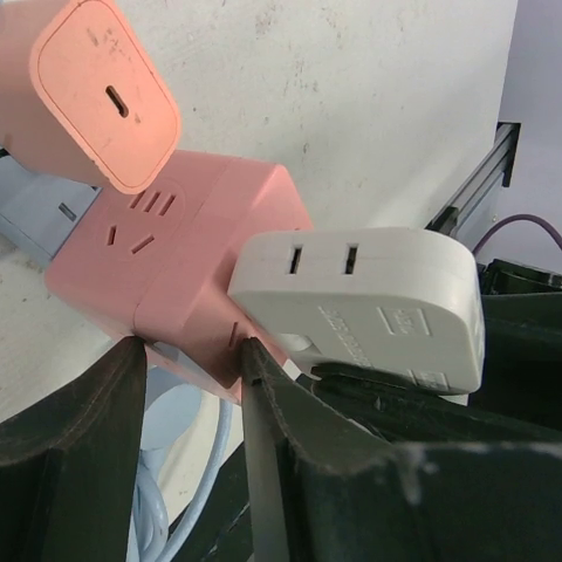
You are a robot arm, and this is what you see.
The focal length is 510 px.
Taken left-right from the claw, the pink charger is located 24mm left.
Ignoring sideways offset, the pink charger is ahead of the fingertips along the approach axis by 14mm.
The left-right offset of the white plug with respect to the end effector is 41mm right.
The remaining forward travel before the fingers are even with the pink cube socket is 6mm.
